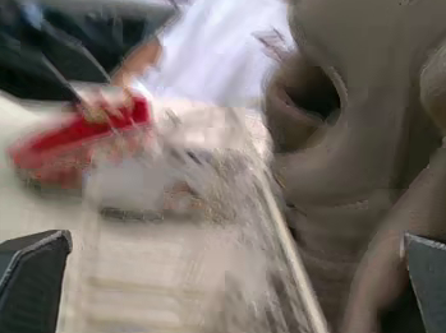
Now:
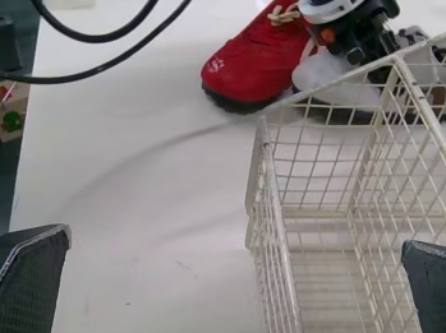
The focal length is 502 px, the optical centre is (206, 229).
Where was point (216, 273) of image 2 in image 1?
out of view
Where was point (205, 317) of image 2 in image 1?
out of view
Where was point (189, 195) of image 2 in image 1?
out of view
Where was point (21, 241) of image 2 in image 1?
on the gripper
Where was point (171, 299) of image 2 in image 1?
out of view
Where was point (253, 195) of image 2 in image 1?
hidden
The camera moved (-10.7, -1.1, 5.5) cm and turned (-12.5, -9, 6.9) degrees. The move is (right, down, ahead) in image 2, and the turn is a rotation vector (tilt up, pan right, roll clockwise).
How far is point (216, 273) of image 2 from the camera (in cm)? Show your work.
Match in image 1: out of view, so can't triangulate
Depth ≈ 32.1 cm
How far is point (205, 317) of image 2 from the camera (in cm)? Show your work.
Match in image 1: out of view, so can't triangulate
Depth ≈ 29.9 cm
